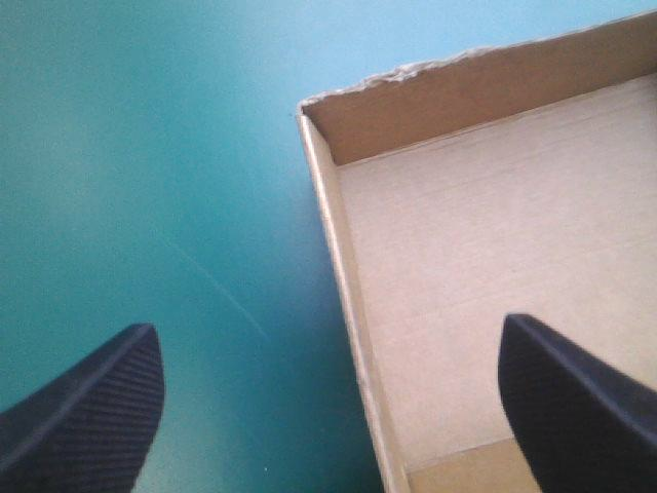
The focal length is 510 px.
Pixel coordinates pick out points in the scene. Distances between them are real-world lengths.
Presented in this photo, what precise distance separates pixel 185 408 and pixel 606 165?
0.28 m

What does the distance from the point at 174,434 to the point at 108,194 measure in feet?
0.50

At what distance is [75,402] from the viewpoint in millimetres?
84

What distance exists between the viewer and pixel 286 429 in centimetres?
29.4

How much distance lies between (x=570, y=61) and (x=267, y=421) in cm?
25.1

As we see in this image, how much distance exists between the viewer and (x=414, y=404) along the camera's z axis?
0.940 ft

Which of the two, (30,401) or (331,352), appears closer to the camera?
(30,401)

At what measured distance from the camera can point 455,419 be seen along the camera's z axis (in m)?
0.28

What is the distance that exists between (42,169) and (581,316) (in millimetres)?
339

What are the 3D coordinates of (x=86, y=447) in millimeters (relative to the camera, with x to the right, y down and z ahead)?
(-40, 38, 87)

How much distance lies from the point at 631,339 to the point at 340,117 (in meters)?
0.20

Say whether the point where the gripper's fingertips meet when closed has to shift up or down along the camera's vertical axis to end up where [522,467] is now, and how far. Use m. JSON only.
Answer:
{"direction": "down", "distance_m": 0.088}

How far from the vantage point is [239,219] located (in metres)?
0.31

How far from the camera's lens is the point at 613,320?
285 millimetres

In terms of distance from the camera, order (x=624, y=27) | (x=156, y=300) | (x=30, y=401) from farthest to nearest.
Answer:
(x=156, y=300), (x=624, y=27), (x=30, y=401)

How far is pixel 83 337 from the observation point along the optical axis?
31.2 centimetres

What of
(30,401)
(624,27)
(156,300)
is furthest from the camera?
(156,300)

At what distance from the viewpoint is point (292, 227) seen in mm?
308

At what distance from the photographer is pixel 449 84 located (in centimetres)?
23.4

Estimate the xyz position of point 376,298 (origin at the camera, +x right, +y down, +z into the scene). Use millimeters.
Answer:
(30, 45, 296)

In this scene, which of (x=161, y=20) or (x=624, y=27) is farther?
(x=161, y=20)

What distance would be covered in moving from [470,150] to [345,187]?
0.08 m

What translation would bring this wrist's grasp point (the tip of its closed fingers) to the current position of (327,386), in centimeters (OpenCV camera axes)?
(0.1, 6.4, 17.5)

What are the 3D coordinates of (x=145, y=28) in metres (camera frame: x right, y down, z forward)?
(-0.117, -0.126, 0.335)

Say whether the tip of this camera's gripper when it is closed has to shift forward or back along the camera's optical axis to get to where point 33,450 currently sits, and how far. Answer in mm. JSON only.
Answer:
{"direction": "back", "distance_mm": 48}

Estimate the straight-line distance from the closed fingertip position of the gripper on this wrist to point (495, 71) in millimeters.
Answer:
170

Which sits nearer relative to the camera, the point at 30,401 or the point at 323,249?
the point at 30,401
